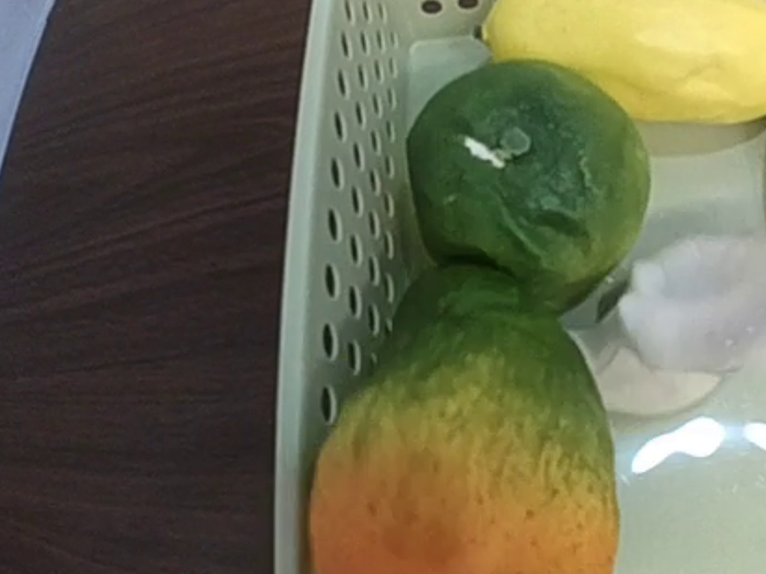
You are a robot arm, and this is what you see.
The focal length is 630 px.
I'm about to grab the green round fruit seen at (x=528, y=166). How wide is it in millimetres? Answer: From the image, the width of the green round fruit seen at (x=528, y=166) is estimated at 71 mm.
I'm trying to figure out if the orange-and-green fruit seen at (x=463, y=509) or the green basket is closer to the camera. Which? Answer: For the orange-and-green fruit seen at (x=463, y=509) versus the green basket, closer to the camera is the orange-and-green fruit.
